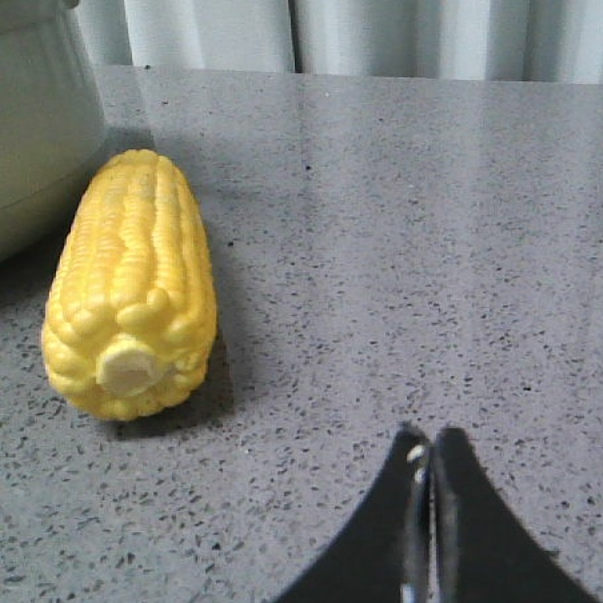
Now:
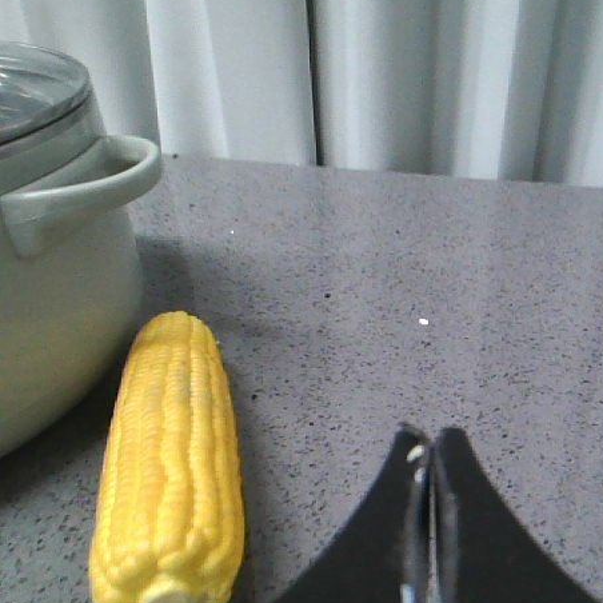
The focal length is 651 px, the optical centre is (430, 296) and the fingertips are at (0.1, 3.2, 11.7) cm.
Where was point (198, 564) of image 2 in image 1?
[162, 327]
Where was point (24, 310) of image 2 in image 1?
out of view
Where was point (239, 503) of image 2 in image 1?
[210, 290]
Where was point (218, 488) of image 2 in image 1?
[184, 266]
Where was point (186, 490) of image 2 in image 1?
[147, 257]
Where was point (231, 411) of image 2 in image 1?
[201, 226]
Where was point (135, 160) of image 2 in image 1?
out of view
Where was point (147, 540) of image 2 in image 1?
[102, 294]
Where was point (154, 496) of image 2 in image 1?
[111, 259]
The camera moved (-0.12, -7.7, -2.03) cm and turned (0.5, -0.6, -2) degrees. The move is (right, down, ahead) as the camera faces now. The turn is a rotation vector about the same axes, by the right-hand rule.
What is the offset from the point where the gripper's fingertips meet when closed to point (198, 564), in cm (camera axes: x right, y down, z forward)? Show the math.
Same point in image 1: (162, 327)
Lens distortion: small
With the camera's turn undone = (162, 327) rotated by (-0.5, 0.6, 2) degrees = (169, 323)
Shift in y = 323 - 564 = -241 px
Pixels from centre = 323 - 296 = 27 px
Depth = (focal length * move down - pixels from centre * move ahead) / shift = (651 * (-7.7) - 27 * (-2.03)) / (-241) = (-5012.7 - (-54.81)) / (-241) = -4957.89 / (-241) = 20.6 cm
Right of the camera = (x - centre x) * depth / focal length = (198 - 430) * 20.6 / 651 = -7.3 cm
Down from the camera = (y - centre y) * depth / focal length = (564 - 296) * 20.6 / 651 = 8.5 cm
From the fingertips = (right, down, depth) - fingertips = (-7.3, 8.5, 20.6) - (0.1, 3.2, 11.7) = (-7.4, 5.3, 8.9) cm
Is that point where the fingertips would close? no
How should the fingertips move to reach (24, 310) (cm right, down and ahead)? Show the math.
Same point in image 1: out of view, so can't triangulate
Estimated depth ≈ 25.0 cm
Right of the camera ≈ -15.4 cm
Down from the camera ≈ 0.5 cm
From the fingertips = (right, down, depth) - fingertips = (-15.4, 0.5, 25.0) - (0.1, 3.2, 11.7) = (-15.5, -2.7, 13.3) cm
Is that point where the fingertips would close? no
